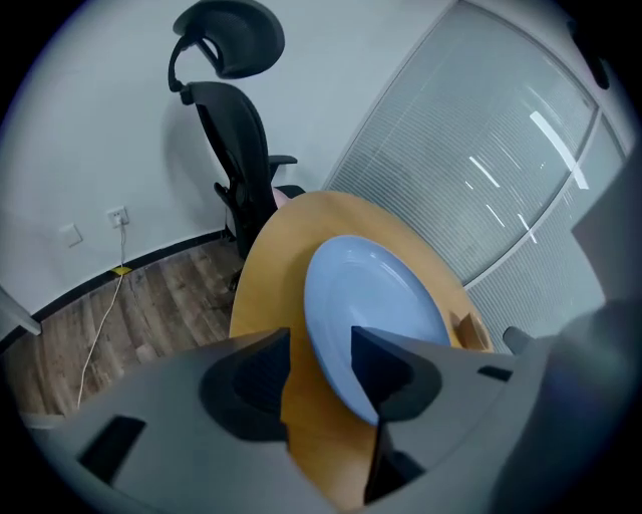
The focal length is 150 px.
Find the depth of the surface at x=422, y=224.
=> 0.730 m.
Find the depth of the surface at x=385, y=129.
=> 0.651 m.
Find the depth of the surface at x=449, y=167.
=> 0.555 m.
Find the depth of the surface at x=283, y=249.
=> 0.195 m.
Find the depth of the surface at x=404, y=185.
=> 0.717 m.
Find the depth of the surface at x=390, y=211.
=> 0.808 m.
